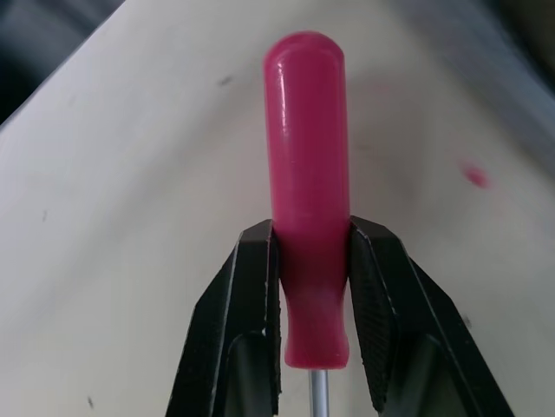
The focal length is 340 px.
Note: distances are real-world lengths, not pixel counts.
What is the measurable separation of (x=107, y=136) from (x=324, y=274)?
0.082 meters

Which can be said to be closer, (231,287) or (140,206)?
(231,287)

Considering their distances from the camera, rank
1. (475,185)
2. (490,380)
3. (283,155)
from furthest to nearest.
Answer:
(475,185) → (283,155) → (490,380)

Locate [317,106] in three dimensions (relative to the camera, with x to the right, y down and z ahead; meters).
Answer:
(0.010, -0.025, 0.082)

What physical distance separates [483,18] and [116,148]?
114 millimetres

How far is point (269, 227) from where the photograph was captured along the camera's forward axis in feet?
0.289

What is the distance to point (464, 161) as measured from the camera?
10.5cm

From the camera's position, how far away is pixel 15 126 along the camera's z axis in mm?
110

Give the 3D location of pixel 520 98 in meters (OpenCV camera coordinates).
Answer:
(0.067, -0.030, 0.091)

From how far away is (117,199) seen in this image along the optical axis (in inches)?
4.40

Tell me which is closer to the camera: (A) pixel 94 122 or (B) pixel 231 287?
(B) pixel 231 287

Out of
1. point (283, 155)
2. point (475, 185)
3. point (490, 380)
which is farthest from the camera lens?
point (475, 185)

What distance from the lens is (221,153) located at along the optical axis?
0.106m

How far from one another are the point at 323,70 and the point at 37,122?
0.094 metres

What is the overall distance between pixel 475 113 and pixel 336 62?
5.1 centimetres

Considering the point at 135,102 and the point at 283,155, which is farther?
the point at 135,102

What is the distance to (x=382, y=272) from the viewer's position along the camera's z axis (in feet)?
0.222

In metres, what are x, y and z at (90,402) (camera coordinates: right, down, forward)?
(-0.064, 0.066, 0.114)

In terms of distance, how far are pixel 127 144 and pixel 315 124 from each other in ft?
0.212

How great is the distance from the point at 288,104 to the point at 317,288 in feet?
0.154

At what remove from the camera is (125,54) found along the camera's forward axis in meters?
0.107

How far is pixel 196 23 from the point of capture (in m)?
0.105

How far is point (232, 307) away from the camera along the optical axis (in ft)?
0.209
